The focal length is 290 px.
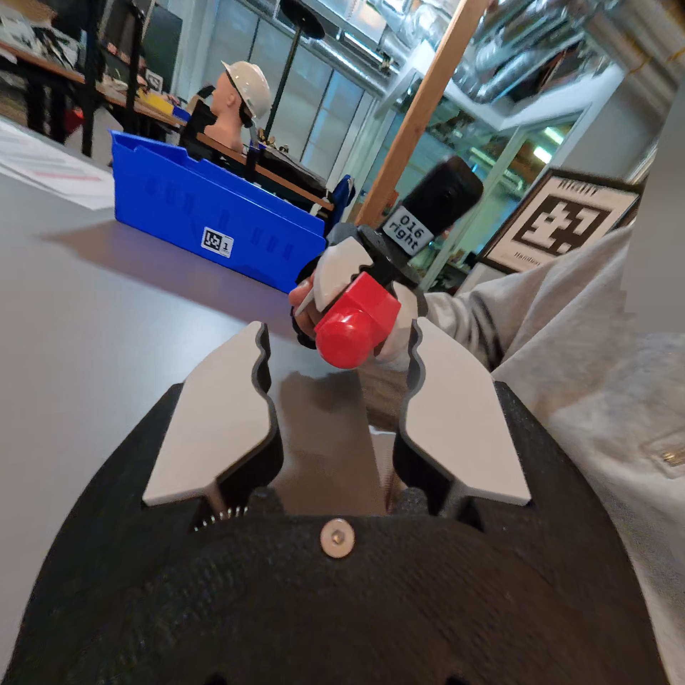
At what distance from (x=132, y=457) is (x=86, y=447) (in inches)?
4.80

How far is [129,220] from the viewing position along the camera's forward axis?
1.275 feet

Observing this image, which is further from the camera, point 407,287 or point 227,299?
point 227,299

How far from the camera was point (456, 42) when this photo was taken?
2202mm

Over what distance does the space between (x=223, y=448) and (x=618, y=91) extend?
368.1 centimetres

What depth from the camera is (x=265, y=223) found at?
1.286 ft

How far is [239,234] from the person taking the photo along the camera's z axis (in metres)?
0.400

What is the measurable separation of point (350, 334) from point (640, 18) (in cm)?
302.3

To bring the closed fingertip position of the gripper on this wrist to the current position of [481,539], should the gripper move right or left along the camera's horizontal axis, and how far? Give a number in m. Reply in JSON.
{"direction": "right", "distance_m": 0.026}

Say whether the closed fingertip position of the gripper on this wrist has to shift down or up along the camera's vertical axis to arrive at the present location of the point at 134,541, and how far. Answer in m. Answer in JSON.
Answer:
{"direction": "down", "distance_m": 0.046}

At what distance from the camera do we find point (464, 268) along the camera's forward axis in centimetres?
459.1

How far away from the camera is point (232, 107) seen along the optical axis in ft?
4.680

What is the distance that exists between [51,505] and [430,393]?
16.9cm

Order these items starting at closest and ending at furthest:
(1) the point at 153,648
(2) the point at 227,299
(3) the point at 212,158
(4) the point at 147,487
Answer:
(1) the point at 153,648 < (4) the point at 147,487 < (2) the point at 227,299 < (3) the point at 212,158

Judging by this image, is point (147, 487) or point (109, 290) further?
point (109, 290)

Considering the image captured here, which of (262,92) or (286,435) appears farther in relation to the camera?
(262,92)

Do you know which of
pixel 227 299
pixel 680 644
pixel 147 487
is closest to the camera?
pixel 147 487

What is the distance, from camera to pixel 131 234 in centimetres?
37.6

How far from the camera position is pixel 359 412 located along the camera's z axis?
0.285 meters

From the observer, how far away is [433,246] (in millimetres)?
4747

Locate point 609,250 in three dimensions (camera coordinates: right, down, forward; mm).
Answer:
(269, -93, 290)

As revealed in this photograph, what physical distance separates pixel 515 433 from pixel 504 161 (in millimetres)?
4436

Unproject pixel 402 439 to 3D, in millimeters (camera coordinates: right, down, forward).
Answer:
(15, 24, 73)

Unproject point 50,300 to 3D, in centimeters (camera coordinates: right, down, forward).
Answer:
(-22.5, -3.2, 22.2)

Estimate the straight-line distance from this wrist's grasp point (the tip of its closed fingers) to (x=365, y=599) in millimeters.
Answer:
112

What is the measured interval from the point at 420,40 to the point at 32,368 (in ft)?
15.873

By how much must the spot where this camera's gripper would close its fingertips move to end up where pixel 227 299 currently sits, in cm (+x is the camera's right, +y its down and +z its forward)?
(-13.9, -4.3, 20.8)
